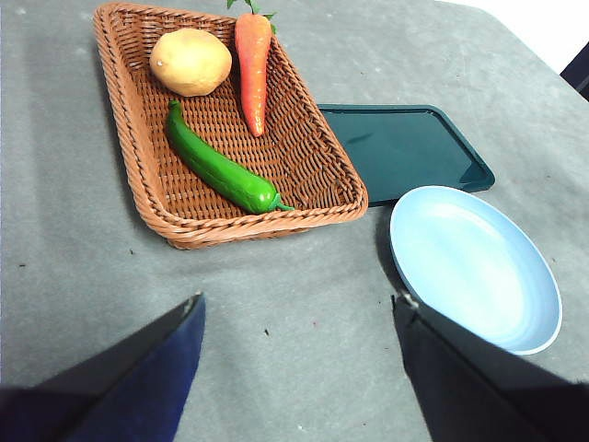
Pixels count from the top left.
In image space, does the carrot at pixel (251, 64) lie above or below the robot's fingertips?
In the picture, the carrot at pixel (251, 64) is above the robot's fingertips.
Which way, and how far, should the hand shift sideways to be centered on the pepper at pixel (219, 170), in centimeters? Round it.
Approximately 7 centimeters left.
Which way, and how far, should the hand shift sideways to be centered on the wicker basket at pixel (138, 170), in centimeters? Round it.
Approximately 12 centimeters left.
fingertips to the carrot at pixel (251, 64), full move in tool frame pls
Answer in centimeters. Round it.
Go 5 centimeters left, 7 centimeters up and 36 centimeters forward.
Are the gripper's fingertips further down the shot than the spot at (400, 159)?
Yes.
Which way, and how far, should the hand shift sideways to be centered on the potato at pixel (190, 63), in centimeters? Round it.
Approximately 11 centimeters left.
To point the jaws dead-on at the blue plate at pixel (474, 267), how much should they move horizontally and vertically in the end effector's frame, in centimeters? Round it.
Move 19 centimeters right and 13 centimeters down.
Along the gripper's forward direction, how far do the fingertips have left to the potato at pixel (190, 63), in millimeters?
Roughly 317 millimeters ahead of the tips.
